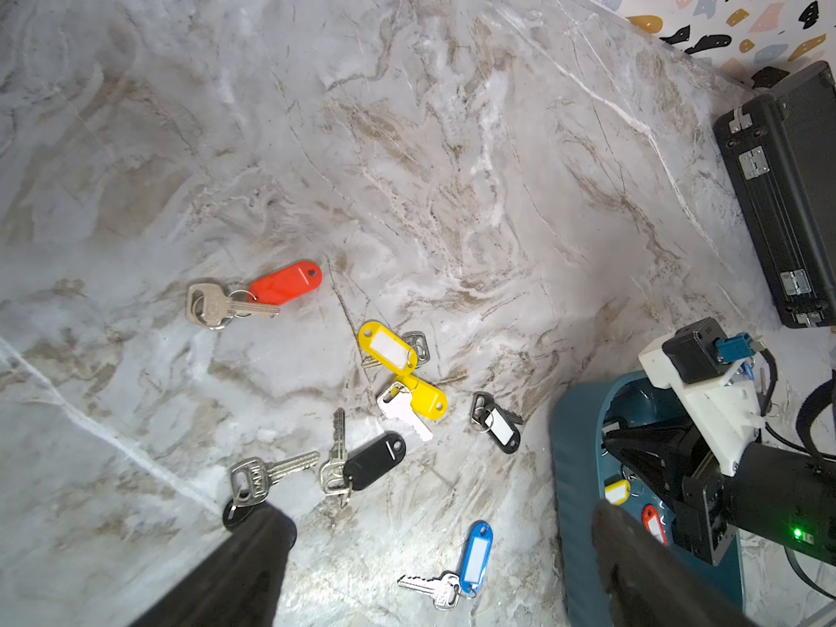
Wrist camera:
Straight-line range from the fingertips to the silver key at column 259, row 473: 17.6 centimeters.
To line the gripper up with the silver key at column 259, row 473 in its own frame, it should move 11.5 centimeters to the left and 9.1 centimeters down.
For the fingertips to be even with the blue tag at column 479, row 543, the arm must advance 11.4 centimeters.
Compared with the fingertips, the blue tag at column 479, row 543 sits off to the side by 3.0 centimeters to the right.
